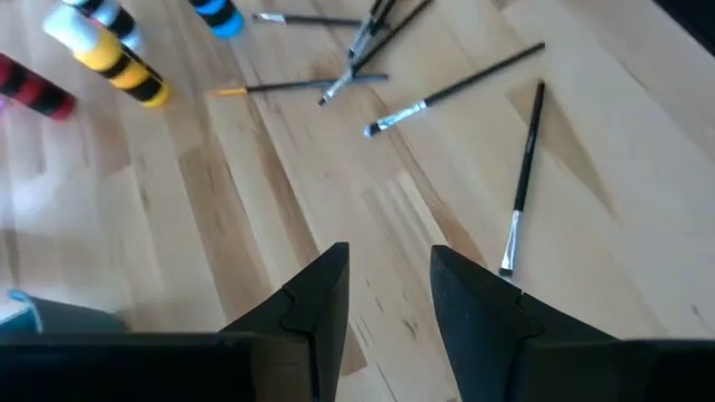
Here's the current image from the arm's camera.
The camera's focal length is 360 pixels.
### From the camera, how far is the spot at pixel [384, 160]? Round it.
29 cm

### How far does the camera sit from the spot at pixel [151, 152]? Round it.
34 cm

### Depth reading at the spot at pixel [659, 140]? Round it.
25 cm

### Please compute the straight-line distance between the spot at pixel [659, 140] and the spot at pixel [358, 114]. Round it.
22 cm

### How far away from the viewer does the spot at pixel [512, 382] sit? Round it.
6 cm

### What's the camera depth reading for the spot at pixel [164, 226]? Round it.
31 cm

